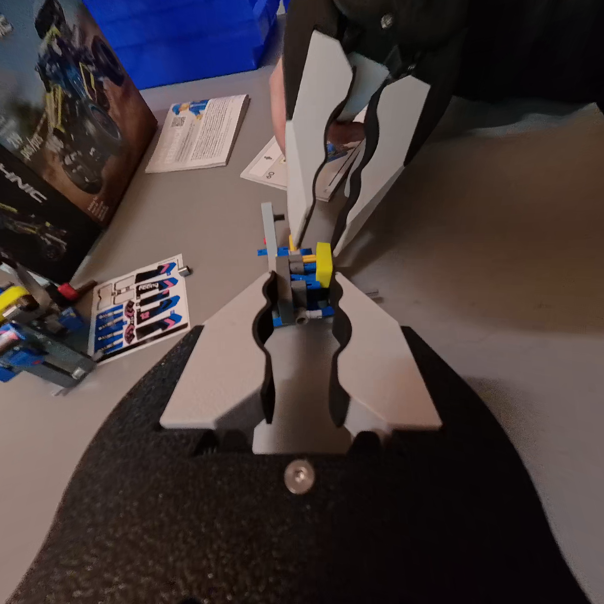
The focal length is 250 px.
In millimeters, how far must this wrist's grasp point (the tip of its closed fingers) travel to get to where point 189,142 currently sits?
270

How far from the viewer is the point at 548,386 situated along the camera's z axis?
135 millimetres

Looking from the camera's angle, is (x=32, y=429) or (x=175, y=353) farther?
(x=32, y=429)

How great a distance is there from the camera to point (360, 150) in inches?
9.64

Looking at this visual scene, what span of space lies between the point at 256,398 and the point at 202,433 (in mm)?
15

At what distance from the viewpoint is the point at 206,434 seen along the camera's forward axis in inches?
2.42

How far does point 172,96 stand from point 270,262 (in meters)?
0.398

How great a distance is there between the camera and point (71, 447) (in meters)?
0.166

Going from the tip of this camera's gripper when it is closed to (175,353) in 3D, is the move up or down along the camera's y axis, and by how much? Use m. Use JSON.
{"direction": "down", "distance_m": 0.031}

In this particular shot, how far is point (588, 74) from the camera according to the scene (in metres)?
0.194

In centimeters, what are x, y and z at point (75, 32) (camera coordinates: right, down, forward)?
(-21.2, -25.2, 23.7)

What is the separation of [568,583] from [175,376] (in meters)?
0.091

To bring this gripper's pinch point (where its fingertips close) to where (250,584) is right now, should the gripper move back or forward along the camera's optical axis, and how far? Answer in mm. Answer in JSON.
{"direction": "back", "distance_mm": 115}

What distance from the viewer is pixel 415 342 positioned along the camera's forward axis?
0.289ft

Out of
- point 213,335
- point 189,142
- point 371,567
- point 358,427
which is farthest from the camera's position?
point 189,142

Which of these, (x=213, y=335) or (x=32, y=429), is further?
(x=32, y=429)

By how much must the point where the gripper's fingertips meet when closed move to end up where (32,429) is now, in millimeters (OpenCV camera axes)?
(-188, 103, 24)

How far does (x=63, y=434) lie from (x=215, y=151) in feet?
0.959

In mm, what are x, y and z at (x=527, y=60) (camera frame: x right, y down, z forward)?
(174, -187, 196)

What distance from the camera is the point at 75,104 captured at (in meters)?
0.235

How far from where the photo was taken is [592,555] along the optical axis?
10.6 cm

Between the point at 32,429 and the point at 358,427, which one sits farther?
the point at 32,429

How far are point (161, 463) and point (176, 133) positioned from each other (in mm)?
378

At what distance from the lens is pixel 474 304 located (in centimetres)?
16.2

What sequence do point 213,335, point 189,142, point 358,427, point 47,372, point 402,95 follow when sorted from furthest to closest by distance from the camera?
point 189,142 → point 47,372 → point 402,95 → point 213,335 → point 358,427

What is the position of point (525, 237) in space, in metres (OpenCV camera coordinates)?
(0.156, -0.045, 0.177)

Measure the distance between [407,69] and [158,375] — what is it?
0.612 feet
